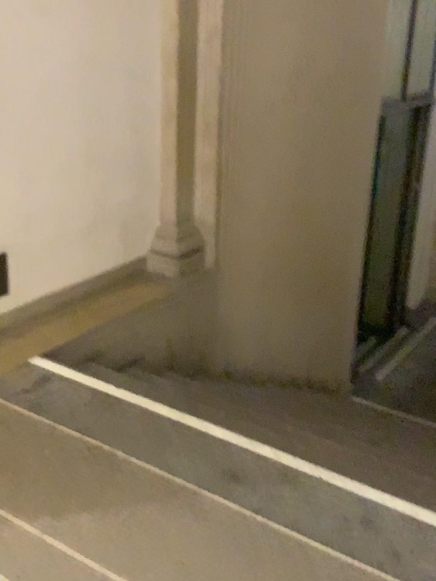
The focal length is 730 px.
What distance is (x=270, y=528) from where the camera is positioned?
2239mm

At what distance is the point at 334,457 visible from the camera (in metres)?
2.94

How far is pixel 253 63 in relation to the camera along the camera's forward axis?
4.18 metres

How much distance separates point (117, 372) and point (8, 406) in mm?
868

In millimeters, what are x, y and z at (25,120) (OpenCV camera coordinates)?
(-864, -760, 3238)

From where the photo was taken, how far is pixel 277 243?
491 cm

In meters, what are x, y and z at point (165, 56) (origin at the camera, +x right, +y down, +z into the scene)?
(-0.29, -1.27, 3.87)

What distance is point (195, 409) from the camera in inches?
118

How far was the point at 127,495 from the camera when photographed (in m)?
2.37

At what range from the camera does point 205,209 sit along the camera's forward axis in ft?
13.9

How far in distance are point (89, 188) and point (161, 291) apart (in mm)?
696

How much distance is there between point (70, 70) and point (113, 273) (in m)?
1.17

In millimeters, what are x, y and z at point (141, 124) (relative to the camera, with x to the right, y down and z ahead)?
(-420, -906, 3929)

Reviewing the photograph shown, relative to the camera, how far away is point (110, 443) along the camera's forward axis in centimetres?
263

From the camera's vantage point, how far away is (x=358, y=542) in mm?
2199
